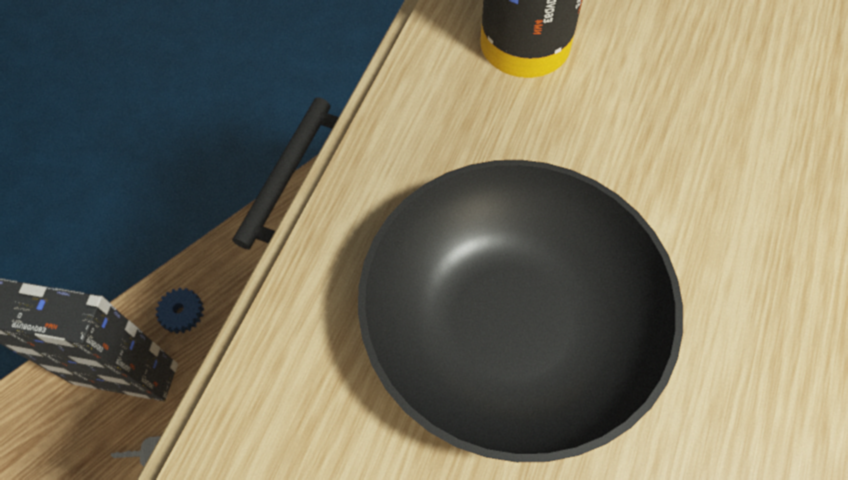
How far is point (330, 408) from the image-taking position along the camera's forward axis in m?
0.296

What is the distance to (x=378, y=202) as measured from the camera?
340 mm

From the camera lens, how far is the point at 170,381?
67.1cm

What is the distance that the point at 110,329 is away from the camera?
1.797 feet

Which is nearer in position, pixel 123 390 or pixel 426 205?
pixel 426 205

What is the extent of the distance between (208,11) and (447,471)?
5.750 ft

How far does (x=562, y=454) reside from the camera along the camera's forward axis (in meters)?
0.254

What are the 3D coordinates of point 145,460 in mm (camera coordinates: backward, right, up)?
(-640, -251, -199)

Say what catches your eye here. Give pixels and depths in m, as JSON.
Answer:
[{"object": "bowl", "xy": [520, 311], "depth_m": 0.309}, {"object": "gear", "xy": [175, 304], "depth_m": 0.699}]

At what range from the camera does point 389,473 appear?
28.4cm

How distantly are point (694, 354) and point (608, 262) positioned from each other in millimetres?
53

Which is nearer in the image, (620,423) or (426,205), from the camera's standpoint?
(620,423)

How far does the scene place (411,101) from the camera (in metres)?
0.366

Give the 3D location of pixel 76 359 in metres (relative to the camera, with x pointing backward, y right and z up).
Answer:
(-0.567, -0.277, -0.095)

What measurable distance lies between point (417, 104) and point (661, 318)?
0.163 meters

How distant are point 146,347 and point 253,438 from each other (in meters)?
0.363

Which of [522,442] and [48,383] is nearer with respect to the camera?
[522,442]

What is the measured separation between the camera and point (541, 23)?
1.103ft
